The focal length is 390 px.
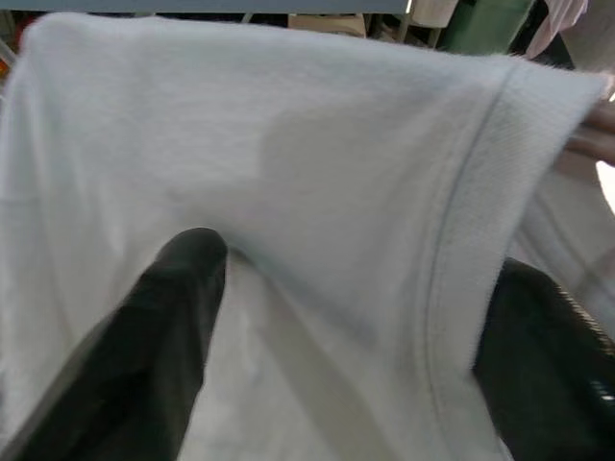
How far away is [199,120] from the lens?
0.294 ft

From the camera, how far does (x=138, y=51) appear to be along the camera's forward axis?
0.090m

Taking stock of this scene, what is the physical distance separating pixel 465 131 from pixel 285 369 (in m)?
0.079

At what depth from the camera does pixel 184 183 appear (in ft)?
0.315

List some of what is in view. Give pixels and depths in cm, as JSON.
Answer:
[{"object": "white cloth", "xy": [317, 192], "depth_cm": 8.4}]

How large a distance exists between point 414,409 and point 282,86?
0.077 meters

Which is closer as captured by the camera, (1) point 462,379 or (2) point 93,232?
(1) point 462,379

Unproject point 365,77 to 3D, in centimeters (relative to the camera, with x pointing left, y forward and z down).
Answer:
(-1.0, 7.3, -2.9)

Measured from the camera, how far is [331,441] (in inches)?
4.37

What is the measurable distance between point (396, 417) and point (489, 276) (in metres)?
0.045

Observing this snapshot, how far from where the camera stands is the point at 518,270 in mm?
70

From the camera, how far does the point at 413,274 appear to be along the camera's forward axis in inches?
3.03

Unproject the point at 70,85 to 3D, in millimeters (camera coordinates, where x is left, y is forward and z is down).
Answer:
(64, 102, -38)

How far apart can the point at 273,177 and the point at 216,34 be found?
0.107 ft

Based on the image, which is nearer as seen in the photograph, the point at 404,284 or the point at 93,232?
the point at 404,284

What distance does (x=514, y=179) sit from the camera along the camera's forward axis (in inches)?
2.62

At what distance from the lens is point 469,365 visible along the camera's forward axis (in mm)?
79

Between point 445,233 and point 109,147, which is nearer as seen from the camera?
point 445,233
